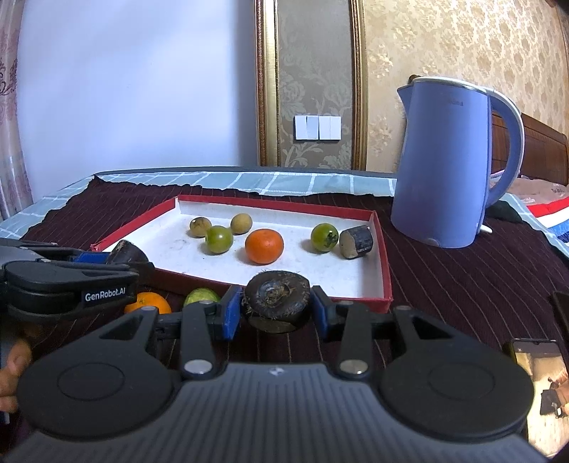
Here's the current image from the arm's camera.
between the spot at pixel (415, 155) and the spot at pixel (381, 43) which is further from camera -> spot at pixel (381, 43)
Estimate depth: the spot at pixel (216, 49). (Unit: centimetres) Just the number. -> 83.6
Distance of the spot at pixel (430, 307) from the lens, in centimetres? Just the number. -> 21.5
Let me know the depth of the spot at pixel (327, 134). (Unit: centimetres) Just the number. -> 92.2
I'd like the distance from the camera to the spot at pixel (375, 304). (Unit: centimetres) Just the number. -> 18.7
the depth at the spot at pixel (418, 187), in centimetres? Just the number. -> 32.6
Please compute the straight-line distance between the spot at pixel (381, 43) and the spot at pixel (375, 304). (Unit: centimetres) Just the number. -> 108.2
